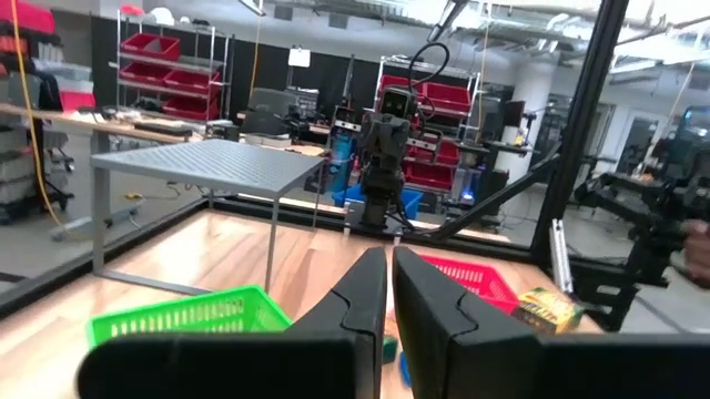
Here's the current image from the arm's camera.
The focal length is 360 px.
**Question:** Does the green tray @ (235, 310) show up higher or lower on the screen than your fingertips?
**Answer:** Lower.

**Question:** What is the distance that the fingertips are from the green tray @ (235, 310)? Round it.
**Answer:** 31 centimeters.

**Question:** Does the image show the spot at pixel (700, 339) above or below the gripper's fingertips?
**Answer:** Below.

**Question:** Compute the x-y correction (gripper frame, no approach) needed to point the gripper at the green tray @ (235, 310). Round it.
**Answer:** 14 centimeters to the left; 18 centimeters down.

